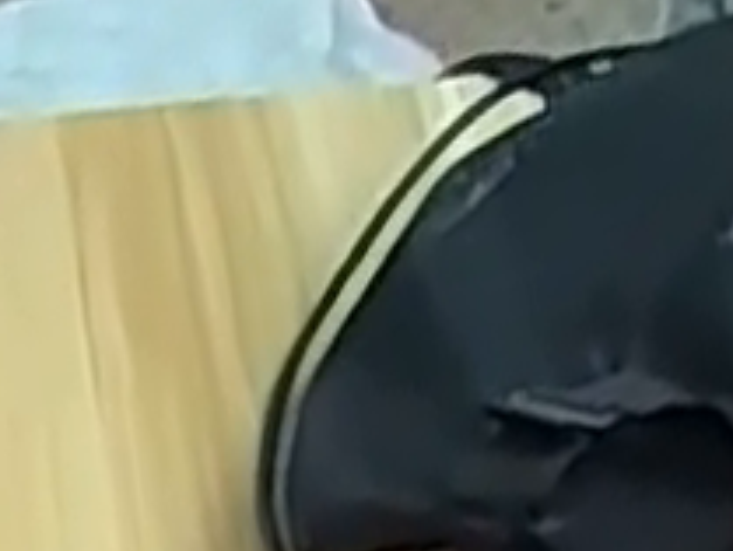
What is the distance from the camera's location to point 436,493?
0.645 meters

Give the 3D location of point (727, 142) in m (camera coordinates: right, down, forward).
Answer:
(0.119, -0.044, 0.809)

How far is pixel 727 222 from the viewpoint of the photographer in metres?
0.783

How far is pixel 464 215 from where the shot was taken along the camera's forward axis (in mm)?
839

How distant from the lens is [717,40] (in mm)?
857

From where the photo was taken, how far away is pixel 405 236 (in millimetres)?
836

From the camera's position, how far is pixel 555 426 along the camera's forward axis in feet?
2.108

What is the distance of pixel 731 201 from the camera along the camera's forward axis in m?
0.785

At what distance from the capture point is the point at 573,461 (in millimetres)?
641

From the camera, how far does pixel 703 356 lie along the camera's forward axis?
0.777 metres
